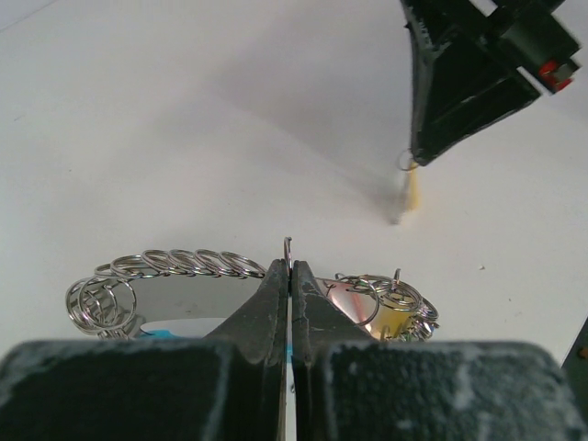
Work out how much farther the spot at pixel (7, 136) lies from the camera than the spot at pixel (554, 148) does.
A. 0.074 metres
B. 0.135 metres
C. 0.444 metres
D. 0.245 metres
A.

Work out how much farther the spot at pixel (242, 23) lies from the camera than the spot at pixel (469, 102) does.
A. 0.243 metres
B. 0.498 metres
A.

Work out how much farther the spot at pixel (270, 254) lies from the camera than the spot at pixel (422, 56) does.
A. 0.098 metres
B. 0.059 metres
A.

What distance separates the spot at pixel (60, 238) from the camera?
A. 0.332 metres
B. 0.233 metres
A.

